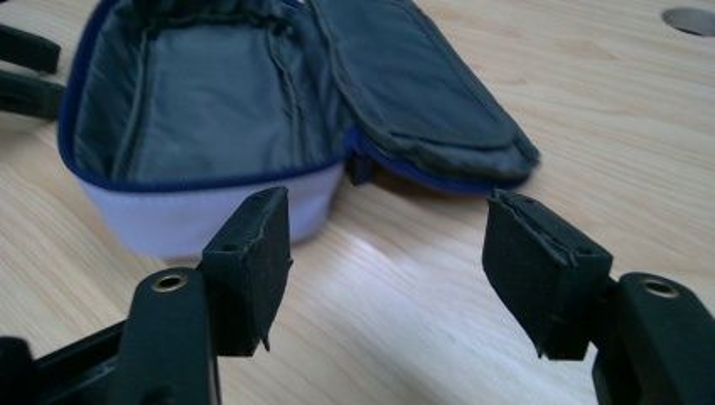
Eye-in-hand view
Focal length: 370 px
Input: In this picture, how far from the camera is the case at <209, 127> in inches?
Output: The depth is 8 inches.
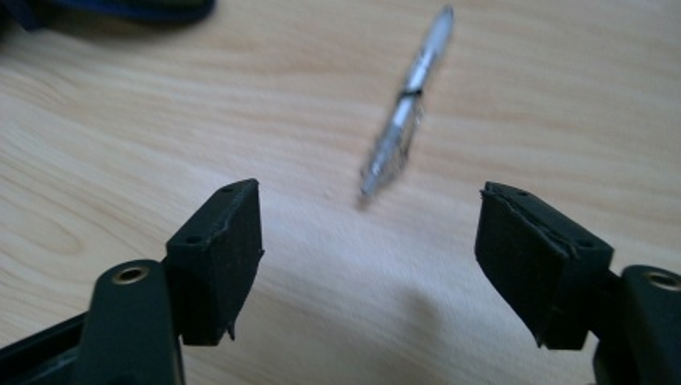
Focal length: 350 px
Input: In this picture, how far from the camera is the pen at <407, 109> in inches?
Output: The depth is 6 inches.
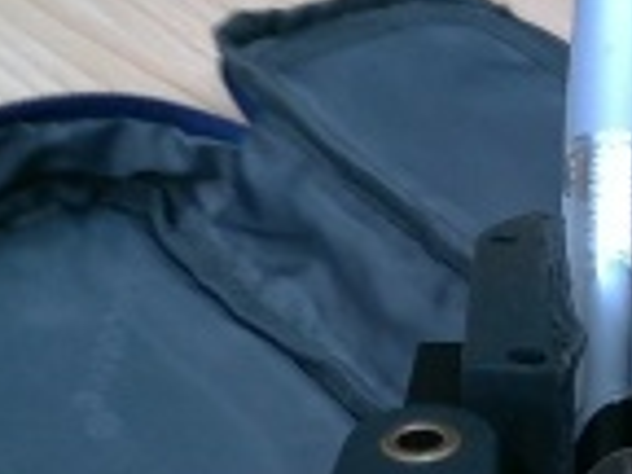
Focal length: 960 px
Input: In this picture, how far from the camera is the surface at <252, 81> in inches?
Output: The depth is 9 inches.
